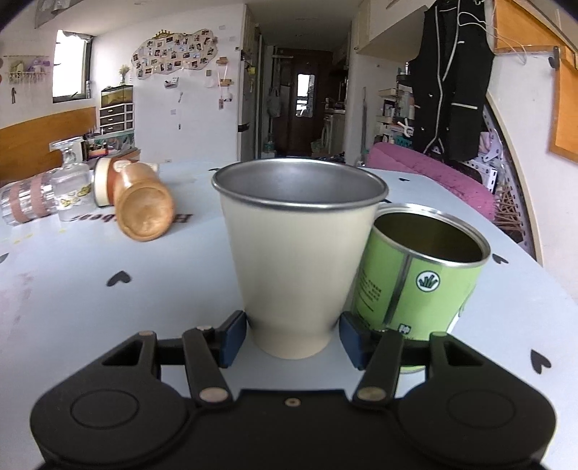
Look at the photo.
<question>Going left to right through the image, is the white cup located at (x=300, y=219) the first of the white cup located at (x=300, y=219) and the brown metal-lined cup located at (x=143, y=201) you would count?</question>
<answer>No</answer>
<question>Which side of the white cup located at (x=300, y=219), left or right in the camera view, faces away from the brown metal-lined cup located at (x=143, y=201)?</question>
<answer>Right</answer>
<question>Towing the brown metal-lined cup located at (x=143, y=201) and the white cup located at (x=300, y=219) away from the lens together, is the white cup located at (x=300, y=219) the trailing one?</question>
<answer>Yes</answer>
